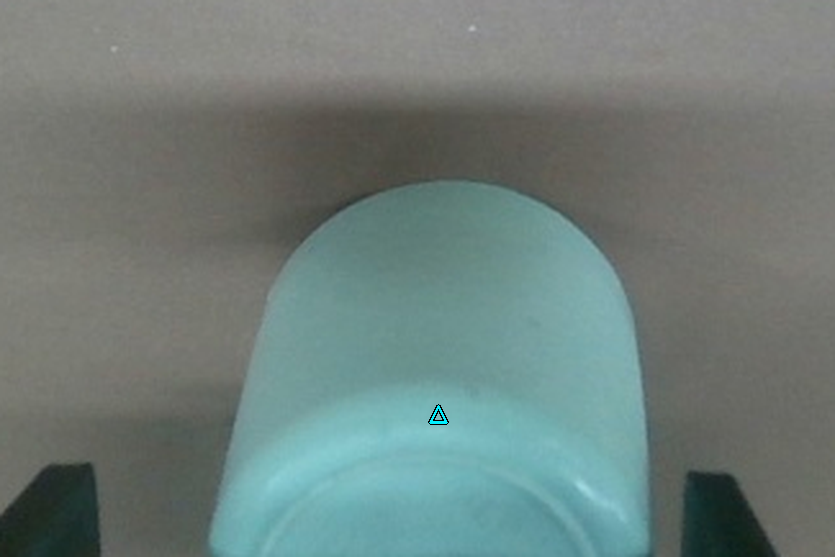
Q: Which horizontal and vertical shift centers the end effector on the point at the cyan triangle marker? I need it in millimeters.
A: 7 millimetres right, then 32 millimetres up
